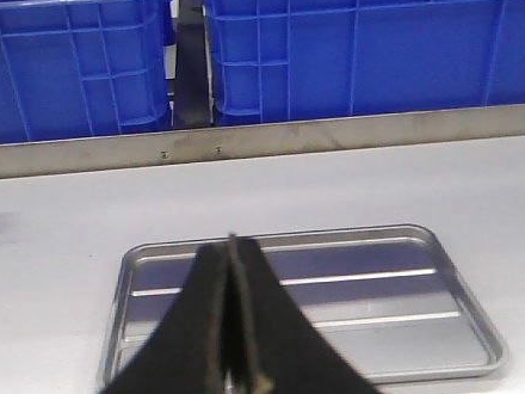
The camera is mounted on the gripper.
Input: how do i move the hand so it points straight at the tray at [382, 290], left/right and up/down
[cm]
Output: right by 10.8 centimeters, down by 17.9 centimeters
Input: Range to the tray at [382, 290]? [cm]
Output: 40.8 centimeters
